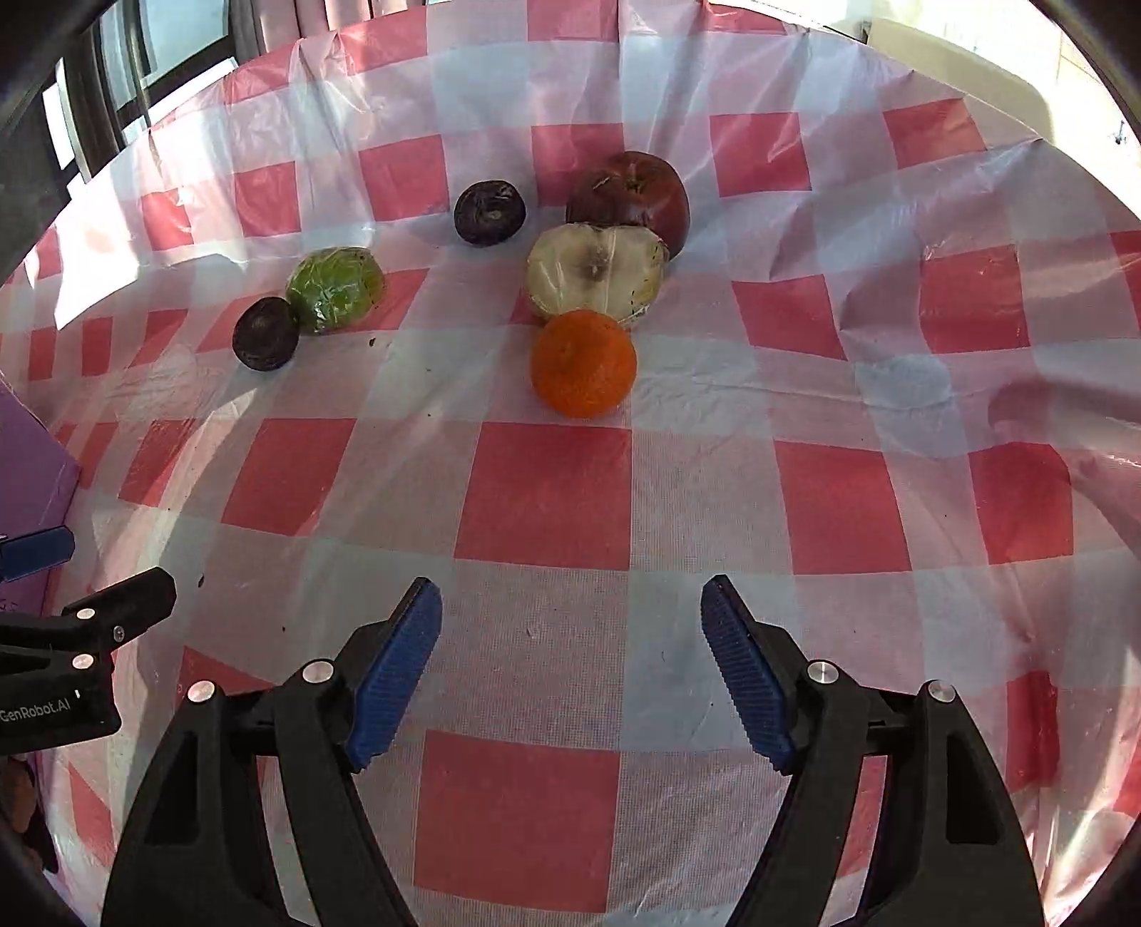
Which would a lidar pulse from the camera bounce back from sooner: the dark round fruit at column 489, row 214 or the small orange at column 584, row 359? The small orange.
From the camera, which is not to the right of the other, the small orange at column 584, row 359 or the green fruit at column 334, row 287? The green fruit.
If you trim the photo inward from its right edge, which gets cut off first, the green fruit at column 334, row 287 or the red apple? The red apple.
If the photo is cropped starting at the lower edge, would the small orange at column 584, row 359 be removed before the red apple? Yes.
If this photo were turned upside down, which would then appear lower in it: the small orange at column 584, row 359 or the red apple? The red apple.
